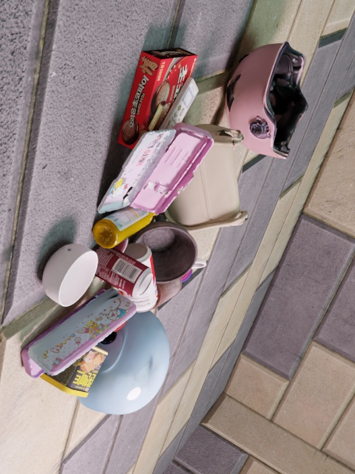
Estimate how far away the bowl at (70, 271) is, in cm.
101.9
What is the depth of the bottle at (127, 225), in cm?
115.5
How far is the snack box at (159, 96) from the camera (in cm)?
103.1
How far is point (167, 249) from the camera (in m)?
1.263
